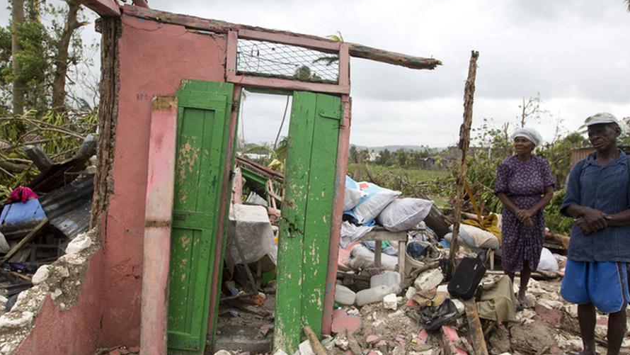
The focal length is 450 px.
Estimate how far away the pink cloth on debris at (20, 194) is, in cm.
535.2
